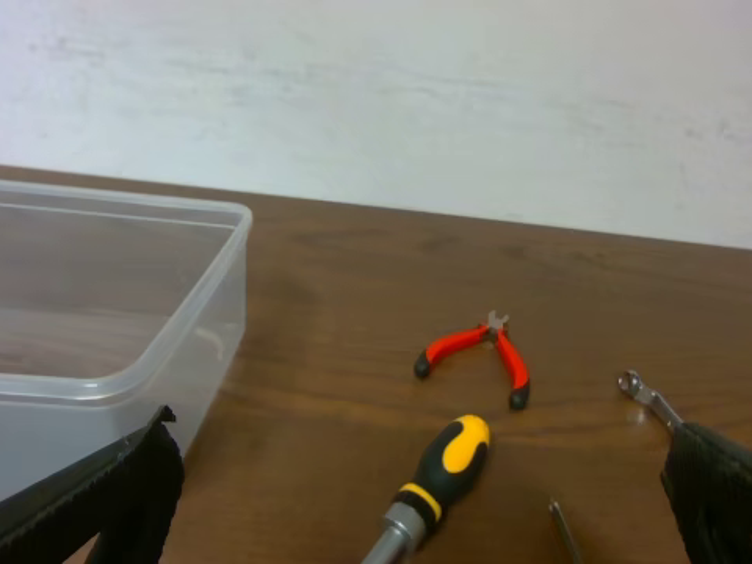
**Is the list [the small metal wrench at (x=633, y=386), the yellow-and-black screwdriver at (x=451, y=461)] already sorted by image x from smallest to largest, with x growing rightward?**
no

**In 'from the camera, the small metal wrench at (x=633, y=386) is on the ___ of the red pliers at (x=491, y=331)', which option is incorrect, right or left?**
left

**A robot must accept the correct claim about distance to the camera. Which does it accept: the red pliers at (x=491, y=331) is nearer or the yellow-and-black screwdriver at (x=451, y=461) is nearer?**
the yellow-and-black screwdriver is nearer

